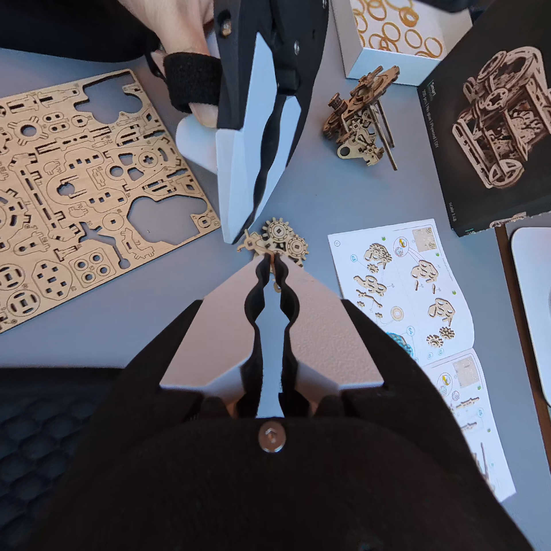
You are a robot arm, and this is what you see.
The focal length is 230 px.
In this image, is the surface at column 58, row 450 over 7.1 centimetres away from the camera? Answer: yes
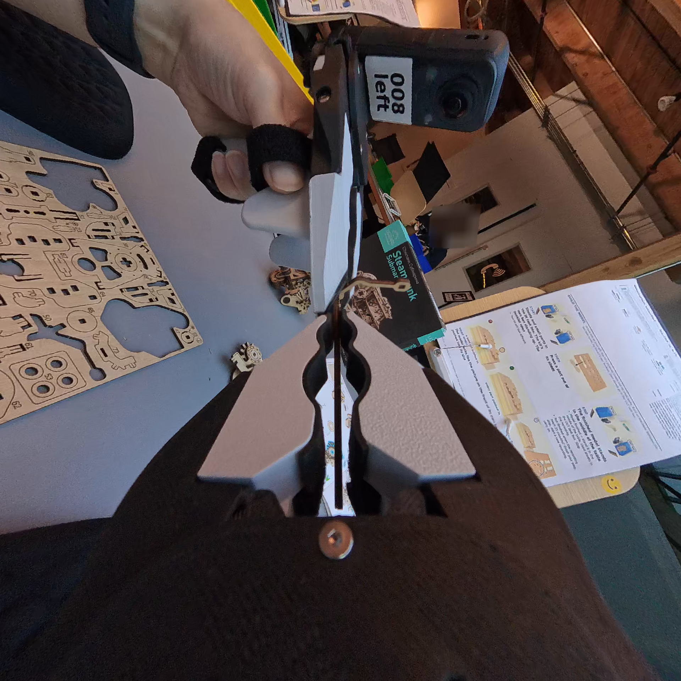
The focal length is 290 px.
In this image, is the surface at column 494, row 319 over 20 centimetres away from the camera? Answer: yes
